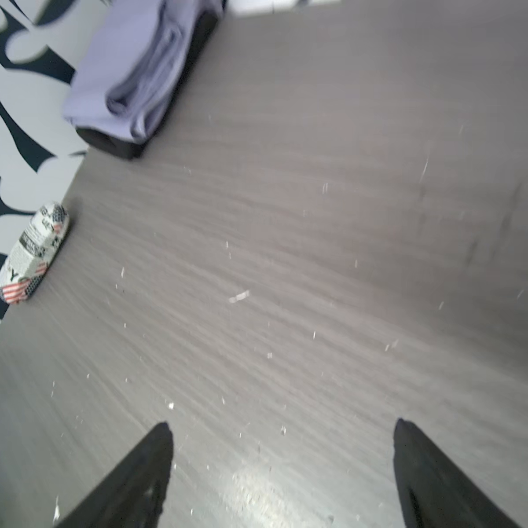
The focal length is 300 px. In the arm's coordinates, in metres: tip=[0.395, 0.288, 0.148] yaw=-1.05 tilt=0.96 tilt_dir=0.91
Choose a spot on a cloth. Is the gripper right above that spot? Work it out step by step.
Cloth: at (128, 72)
Going straight down, the gripper lands at: (373, 414)
Error right in the image ≈ -0.244 m
Error up in the image ≈ 0.373 m
Image right, in the arm's axes = (cos(yaw), sin(yaw)) = (cos(-1.05), sin(-1.05)) = (0.498, -0.867)
Image up, in the arm's axes = (-sin(yaw), cos(yaw)) = (0.867, 0.498)
Move = error right × image right + error up × image up = -0.244 × (0.498, -0.867) + 0.373 × (0.867, 0.498) = (0.202, 0.397) m
Goal = tip + move = (0.395, 0.288) + (0.202, 0.397) = (0.597, 0.685) m
Length of the move = √(0.202² + 0.397²) = 0.445 m
Lined up (within 0.02 m)? 0.445 ≥ 0.02, so no
